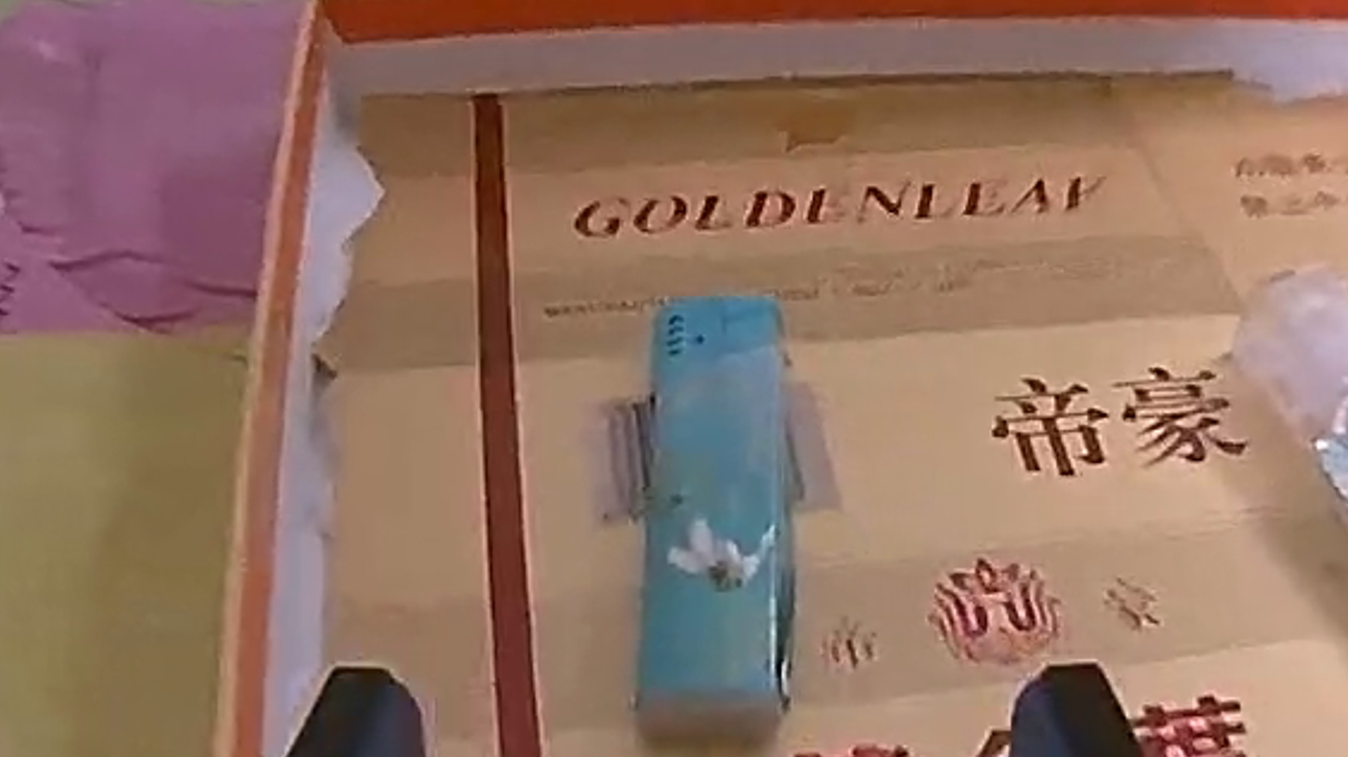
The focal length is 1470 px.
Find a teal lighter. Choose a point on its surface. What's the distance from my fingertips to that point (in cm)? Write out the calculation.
Where the fingertips would meet: at (720, 708), depth ≈ 13.1 cm
Teal lighter: at (722, 490), depth ≈ 23.4 cm
Ahead = object depth - fingertip depth = 23.4 - 13.1 = 10.3 cm
Right of the fingertips ≈ 0.0 cm
Down from the fingertips ≈ -0.8 cm
Distance = √(ahead² + right² + down²) = √(10.3² + 0.0² + (-0.8)²) = 10.3 cm
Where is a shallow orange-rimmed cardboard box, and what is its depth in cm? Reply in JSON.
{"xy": [1002, 189], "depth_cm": 31.5}
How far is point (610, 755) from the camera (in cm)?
21.3
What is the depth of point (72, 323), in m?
0.27
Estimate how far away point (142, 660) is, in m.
0.22
